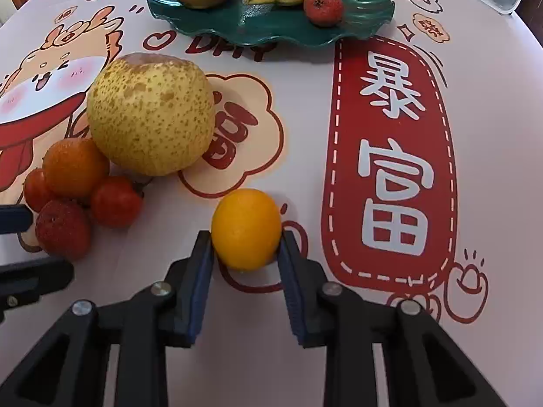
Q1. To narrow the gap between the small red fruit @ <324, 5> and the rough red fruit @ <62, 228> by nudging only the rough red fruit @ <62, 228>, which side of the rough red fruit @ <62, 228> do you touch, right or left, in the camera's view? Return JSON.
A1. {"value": "left"}

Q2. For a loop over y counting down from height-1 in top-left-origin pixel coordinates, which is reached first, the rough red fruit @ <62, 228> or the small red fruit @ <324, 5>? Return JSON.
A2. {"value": "the rough red fruit"}

